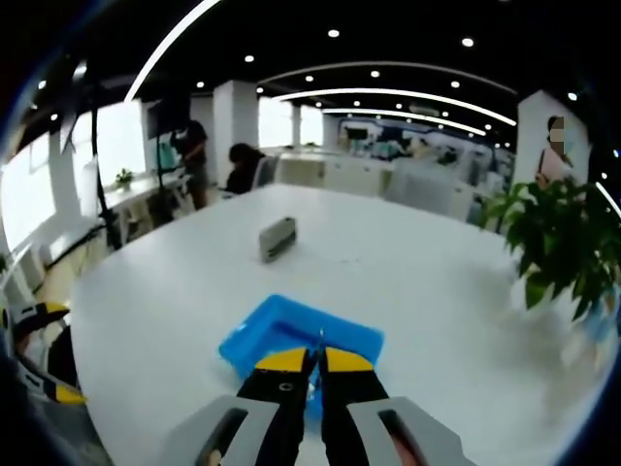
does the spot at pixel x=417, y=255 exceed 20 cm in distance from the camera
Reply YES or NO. YES
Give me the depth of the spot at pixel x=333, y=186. 264.6 cm
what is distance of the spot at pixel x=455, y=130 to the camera 368.2 cm
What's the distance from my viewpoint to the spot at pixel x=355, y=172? 240.3 cm
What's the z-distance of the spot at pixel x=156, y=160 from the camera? 124.4 cm
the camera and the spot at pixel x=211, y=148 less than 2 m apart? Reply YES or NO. NO
